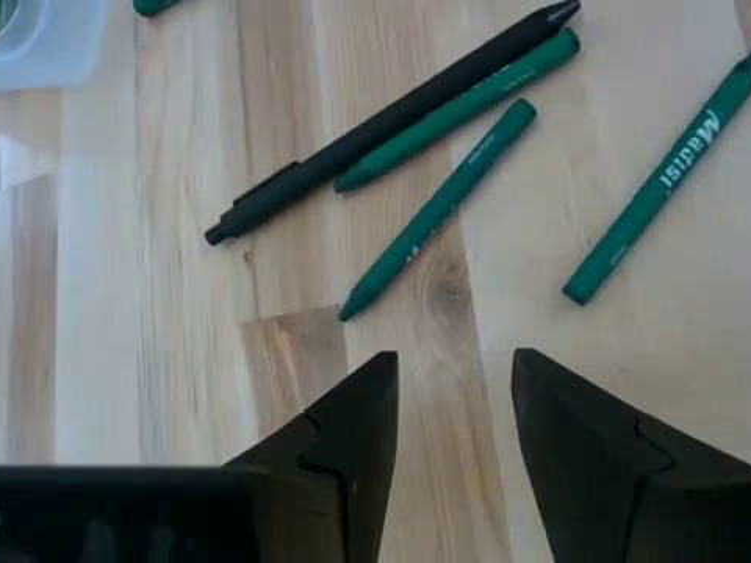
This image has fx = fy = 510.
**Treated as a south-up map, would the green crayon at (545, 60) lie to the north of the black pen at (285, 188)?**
no

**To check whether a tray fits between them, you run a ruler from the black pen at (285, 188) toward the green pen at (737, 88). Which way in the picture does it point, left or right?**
right

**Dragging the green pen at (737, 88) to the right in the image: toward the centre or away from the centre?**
away from the centre

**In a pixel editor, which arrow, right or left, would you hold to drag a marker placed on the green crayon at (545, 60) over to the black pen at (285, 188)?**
left

